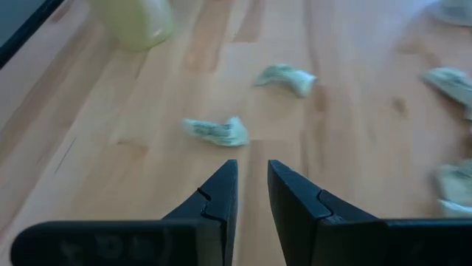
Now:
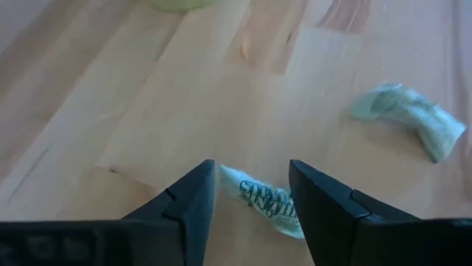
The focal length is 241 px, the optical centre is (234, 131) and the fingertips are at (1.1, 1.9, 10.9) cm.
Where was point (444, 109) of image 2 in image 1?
[303, 71]
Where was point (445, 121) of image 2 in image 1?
[300, 74]
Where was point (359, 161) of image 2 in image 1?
[260, 105]
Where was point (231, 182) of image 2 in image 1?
[188, 125]
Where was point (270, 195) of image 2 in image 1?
[210, 126]
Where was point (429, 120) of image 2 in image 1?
[292, 75]
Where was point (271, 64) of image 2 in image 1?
[208, 68]
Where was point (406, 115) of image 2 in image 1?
[281, 76]
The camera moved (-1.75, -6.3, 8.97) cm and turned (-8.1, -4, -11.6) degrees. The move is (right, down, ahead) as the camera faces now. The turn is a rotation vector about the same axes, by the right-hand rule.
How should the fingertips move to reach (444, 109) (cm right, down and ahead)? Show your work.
In image 1: (303, 71)
Lens distortion: small
Corrected for the turn = (303, 71) rotated by (8.1, 4, 11.6) degrees = (340, 50)
Shift in x = 340 - 444 = -104 px
Pixels from centre = 340 - 234 = 106 px
Depth = (focal length * move right - pixels from centre * move ahead) / shift = (241 * (-1.75) - 106 * 8.97) / (-104) = (-421.75 - 950.82) / (-104) = -1372.57 / (-104) = 13.2 cm
Right of the camera ~ 11.7 cm
Down from the camera ~ -1.2 cm
From the fingertips = (right, down, depth) - fingertips = (11.7, -1.2, 13.2) - (1.1, 1.9, 10.9) = (10.6, -3.1, 2.3) cm
Between the fingers? no
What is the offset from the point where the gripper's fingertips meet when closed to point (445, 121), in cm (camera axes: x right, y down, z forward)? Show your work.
In image 1: (300, 74)
Lens distortion: small
Corrected for the turn = (300, 74) rotated by (8.1, 4, 11.6) degrees = (336, 52)
Shift in x = 336 - 445 = -109 px
Pixels from centre = 336 - 234 = 102 px
Depth = (focal length * move right - pixels from centre * move ahead) / shift = (241 * (-1.75) - 102 * 8.97) / (-109) = (-421.75 - 914.94) / (-109) = -1336.69 / (-109) = 12.3 cm
Right of the camera = (x - centre x) * depth / focal length = (445 - 234) * 12.3 / 241 = 10.8 cm
Down from the camera = (y - centre y) * depth / focal length = (121 - 131) * 12.3 / 241 = -0.5 cm
From the fingertips = (right, down, depth) - fingertips = (10.8, -0.5, 12.3) - (1.1, 1.9, 10.9) = (9.7, -2.4, 1.4) cm
Between the fingers? no
